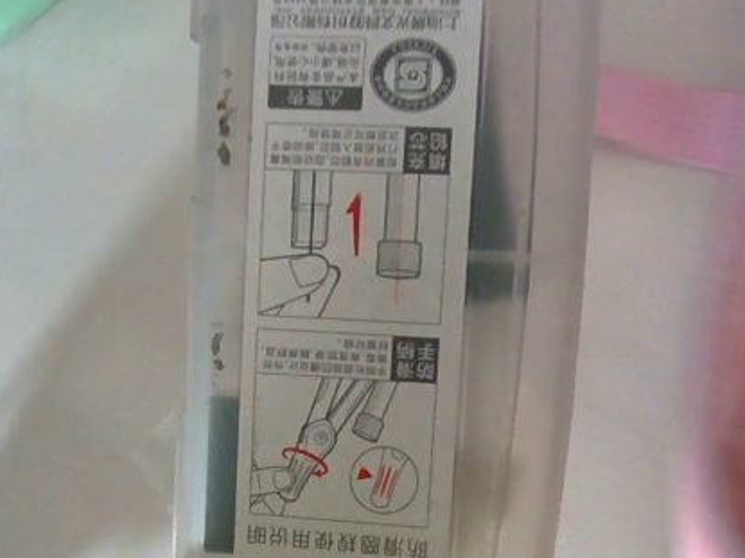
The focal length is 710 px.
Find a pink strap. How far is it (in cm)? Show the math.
Location: (659, 117)
Opposite edges: (663, 158), (679, 84)
Apparent size = √((679 − 663)² + (158 − 84)²) = 76 px
Actual size ≈ 2.6 cm
Distance = focal length × actual size ÷ apparent size = 710 × 2.6 ÷ 76 = 24.3 cm
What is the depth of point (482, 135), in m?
0.066
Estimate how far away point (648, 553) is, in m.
0.239
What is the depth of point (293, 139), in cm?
6.9
